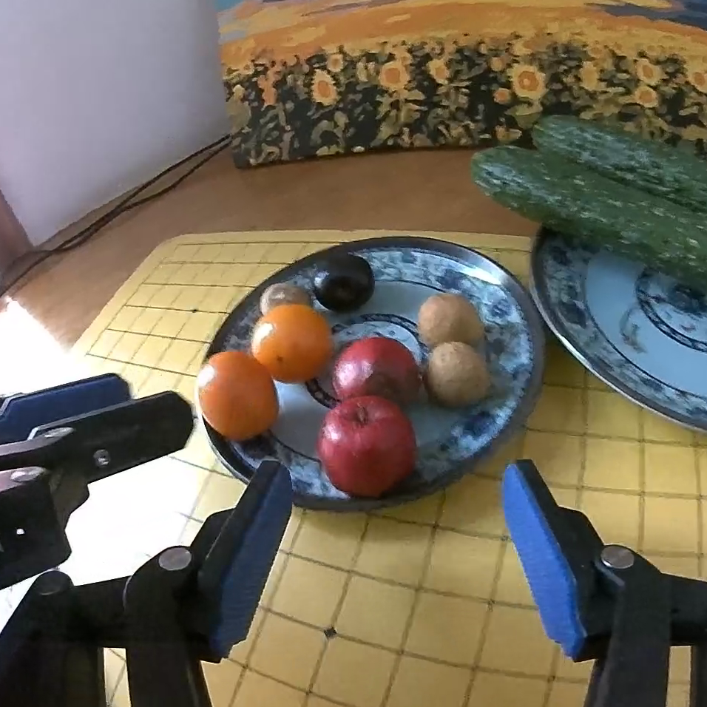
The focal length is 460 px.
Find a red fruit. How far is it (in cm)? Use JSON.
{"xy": [367, 437], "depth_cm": 13.5}
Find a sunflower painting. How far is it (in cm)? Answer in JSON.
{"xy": [400, 0], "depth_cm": 29.4}
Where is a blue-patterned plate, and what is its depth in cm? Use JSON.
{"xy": [413, 267], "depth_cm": 23.1}
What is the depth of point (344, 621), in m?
0.128
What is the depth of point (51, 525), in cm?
6.3
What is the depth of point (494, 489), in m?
0.153
